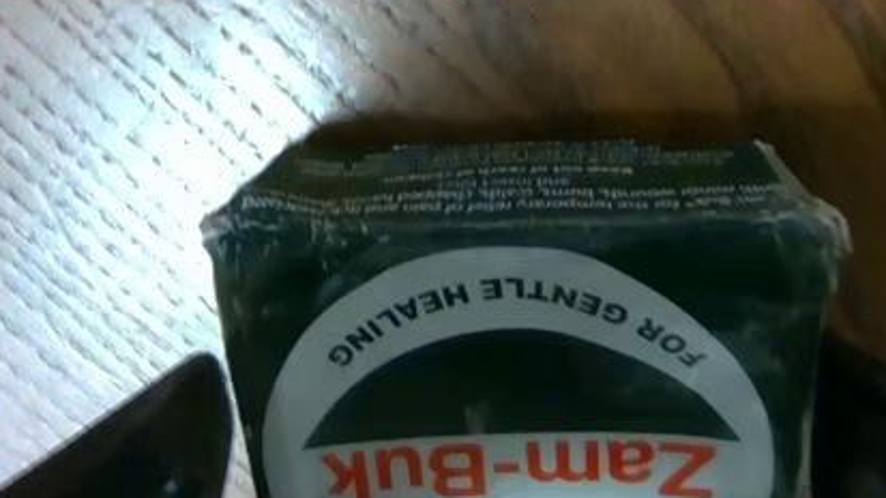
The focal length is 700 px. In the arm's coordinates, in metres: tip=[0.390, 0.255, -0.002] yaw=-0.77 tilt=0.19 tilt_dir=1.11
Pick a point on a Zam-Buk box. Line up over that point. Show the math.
Zam-Buk box: at (526, 344)
Spot straight below the gripper: (485, 402)
Gap right in the picture ≈ 0.005 m
Gap up in the picture ≈ 0.020 m
Picture right, in the arm's axes = (cos(yaw), sin(yaw)) = (cos(-0.77), sin(-0.77)) = (0.718, -0.696)
Picture up, in the arm's axes = (-sin(yaw), cos(yaw)) = (0.696, 0.718)
Move = gap right × picture right + gap up × picture up = 0.005 × (0.718, -0.696) + 0.020 × (0.696, 0.718) = (0.018, 0.011) m
Goal = tip + move = (0.390, 0.255) + (0.018, 0.011) = (0.408, 0.266) m
Length of the move = √(0.018² + 0.011²) = 0.021 m
Already lined up (within 0.02 m)? 0.021 ≥ 0.02, so no
